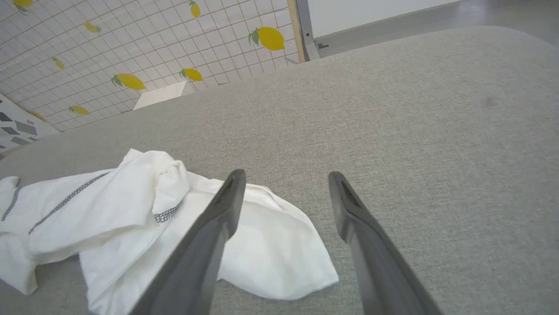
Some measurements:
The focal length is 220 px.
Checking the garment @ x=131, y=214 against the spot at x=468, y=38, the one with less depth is the garment @ x=131, y=214.
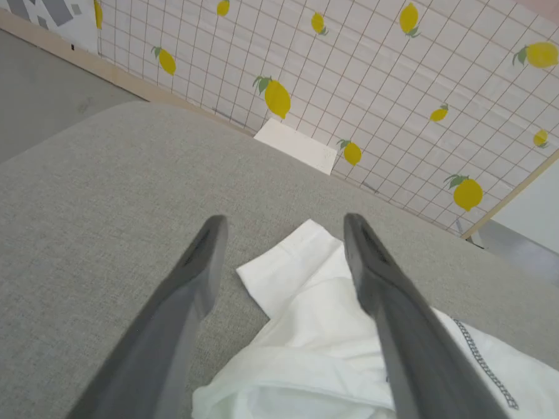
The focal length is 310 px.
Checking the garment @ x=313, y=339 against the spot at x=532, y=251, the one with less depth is the garment @ x=313, y=339.
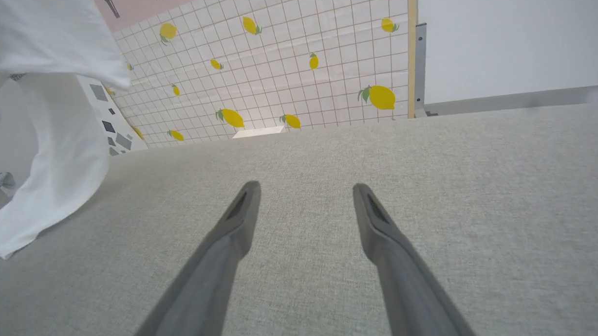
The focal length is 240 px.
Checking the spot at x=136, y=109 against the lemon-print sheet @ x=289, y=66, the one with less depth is the lemon-print sheet @ x=289, y=66.
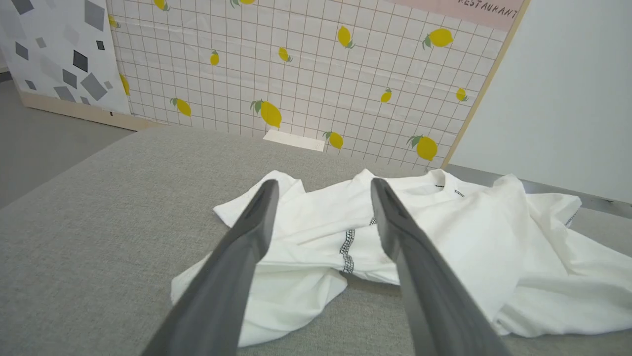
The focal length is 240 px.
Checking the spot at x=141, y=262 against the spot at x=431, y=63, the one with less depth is the spot at x=141, y=262.
